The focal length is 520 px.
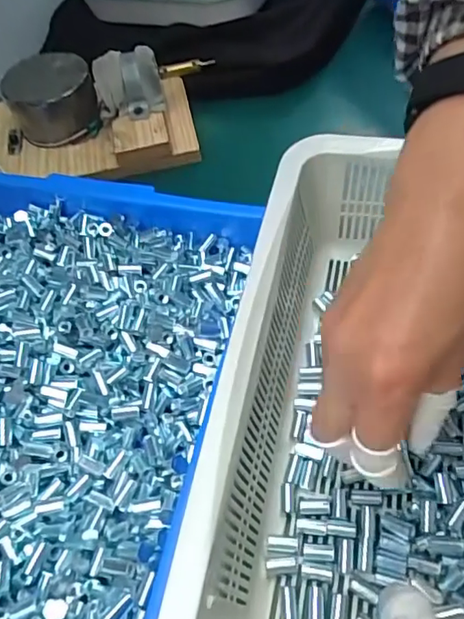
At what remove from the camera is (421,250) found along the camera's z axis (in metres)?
0.210

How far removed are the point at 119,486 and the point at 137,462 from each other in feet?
0.056

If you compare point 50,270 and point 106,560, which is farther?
point 50,270

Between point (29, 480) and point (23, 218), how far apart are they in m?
0.209

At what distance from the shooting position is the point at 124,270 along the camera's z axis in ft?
1.223

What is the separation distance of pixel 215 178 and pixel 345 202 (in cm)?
21.5

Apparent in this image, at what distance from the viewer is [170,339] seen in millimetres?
347

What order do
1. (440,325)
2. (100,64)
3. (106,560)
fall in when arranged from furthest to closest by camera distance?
(100,64)
(106,560)
(440,325)

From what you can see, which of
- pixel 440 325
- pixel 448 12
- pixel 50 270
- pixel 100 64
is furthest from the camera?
pixel 100 64

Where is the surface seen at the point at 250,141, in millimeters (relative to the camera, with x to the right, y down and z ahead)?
(20, -175, 532)

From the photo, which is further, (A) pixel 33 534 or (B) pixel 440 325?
(A) pixel 33 534

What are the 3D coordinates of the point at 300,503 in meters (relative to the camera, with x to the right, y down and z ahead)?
(0.040, 0.112, 0.304)

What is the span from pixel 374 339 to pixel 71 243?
0.271 m

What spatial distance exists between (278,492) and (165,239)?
0.647 feet

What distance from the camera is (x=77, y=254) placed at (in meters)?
0.399

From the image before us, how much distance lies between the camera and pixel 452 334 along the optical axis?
7.98 inches

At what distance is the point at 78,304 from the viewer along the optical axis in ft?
1.183

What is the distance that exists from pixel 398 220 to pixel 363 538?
17.8 cm

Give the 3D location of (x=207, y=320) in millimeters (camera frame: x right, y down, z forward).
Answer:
(-16, 8, 356)

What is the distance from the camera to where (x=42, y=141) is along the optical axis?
482 millimetres

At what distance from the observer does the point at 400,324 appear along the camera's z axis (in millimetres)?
206

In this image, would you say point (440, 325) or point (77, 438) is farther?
point (77, 438)

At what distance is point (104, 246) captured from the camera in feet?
1.288
